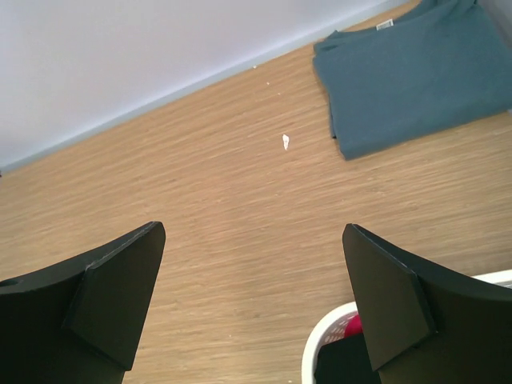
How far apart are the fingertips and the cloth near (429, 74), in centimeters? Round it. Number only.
42
